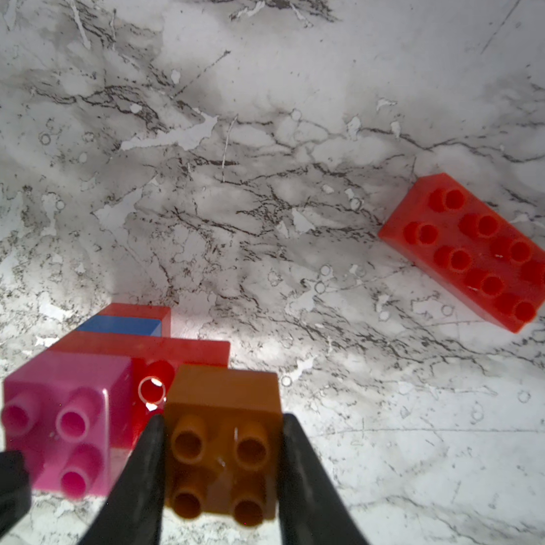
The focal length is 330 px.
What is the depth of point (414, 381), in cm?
16.4
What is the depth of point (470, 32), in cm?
15.0
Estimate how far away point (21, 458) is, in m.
0.091
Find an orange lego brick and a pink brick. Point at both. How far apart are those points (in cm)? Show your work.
Orange lego brick: pixel (223, 405), depth ≈ 8.3 cm
Pink brick: pixel (68, 395), depth ≈ 9.4 cm
Gap across the image ≈ 4.4 cm
Depth gap = 9.4 - 8.3 = 1.1 cm
Straight-line distance = √(gap across the image² + depth gap²) = √(4.4² + 1.1²) = 4.5 cm
